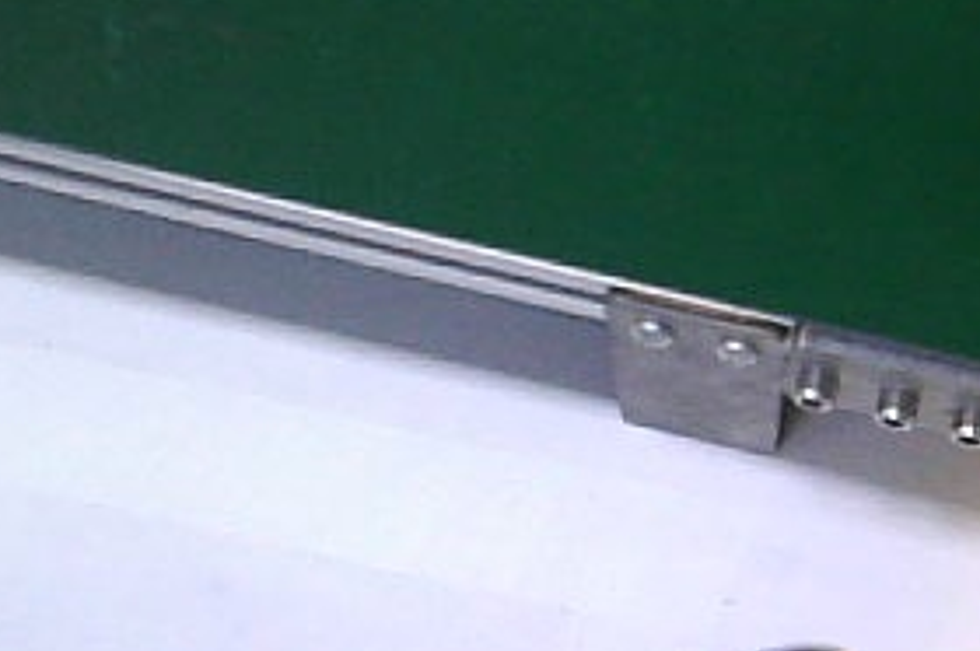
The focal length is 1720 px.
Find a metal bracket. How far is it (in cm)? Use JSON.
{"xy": [698, 369], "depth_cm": 31.9}
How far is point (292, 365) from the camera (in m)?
0.37
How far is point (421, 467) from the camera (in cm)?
35.9
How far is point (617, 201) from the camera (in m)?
0.30
